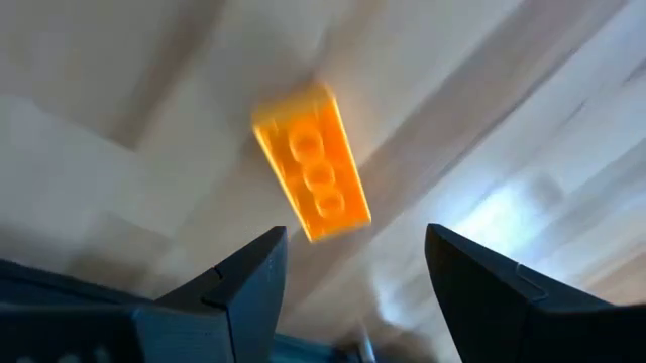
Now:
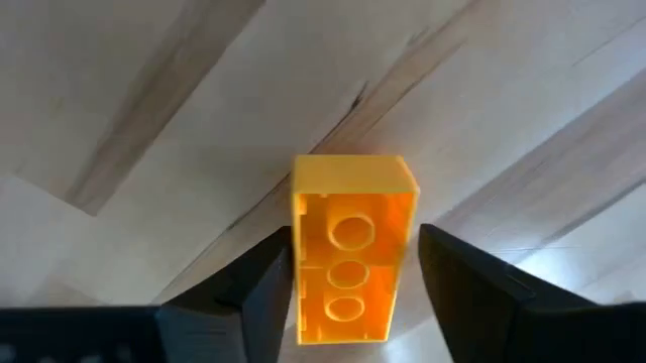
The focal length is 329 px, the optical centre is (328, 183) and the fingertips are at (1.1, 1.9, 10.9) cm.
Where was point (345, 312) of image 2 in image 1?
[332, 208]
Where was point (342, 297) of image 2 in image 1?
[325, 197]
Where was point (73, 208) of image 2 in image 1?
[119, 148]
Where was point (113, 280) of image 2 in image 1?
[156, 209]
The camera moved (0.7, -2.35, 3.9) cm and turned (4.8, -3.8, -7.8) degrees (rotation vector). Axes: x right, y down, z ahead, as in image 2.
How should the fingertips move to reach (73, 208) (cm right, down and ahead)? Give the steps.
In image 1: (119, 148)
Lens distortion: small
Corrected for the turn = (119, 148) rotated by (-4.8, 3.8, 7.8) degrees = (154, 151)
Disparity in x = 154 - 73 = 81 px
Pixels from centre = 154 - 328 = -174 px
Depth = (focal length × move right - pixels from centre × move ahead) / disparity = (329 × 0.7 - (-174) × 3.9) / 81 = (230.3 - (-678.6)) / 81 = 908.9 / 81 = 11.2 cm
Right of the camera = (x - centre x) × depth / focal length = (73 - 328) × 11.2 / 329 = -8.7 cm
Down from the camera = (y - centre y) × depth / focal length = (208 - 183) × 11.2 / 329 = 0.9 cm
From the fingertips = (right, down, depth) - fingertips = (-8.7, 0.9, 11.2) - (1.1, 1.9, 10.9) = (-9.8, -1.0, 0.3) cm
Is that point where the fingertips would close? no
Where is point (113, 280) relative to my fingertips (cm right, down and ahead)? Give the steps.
In image 1: (156, 209)
Lens distortion: small
Corrected for the turn = (156, 209) rotated by (-4.8, 3.8, 7.8) degrees = (178, 214)
Disparity in y = 214 - 280 = -66 px
Pixels from centre = 214 - 183 = 31 px
Depth = (focal length × move down - pixels from centre × move ahead) / disparity = (329 × (-2.35) - 31 × 3.9) / (-66) = (-773.15 - 120.9) / (-66) = -894.05 / (-66) = 13.5 cm
Right of the camera ≈ -9.0 cm
Down from the camera ≈ 4.1 cm
From the fingertips = (right, down, depth) - fingertips = (-9.0, 4.1, 13.5) - (1.1, 1.9, 10.9) = (-10.1, 2.2, 2.6) cm
Is that point where the fingertips would close? no
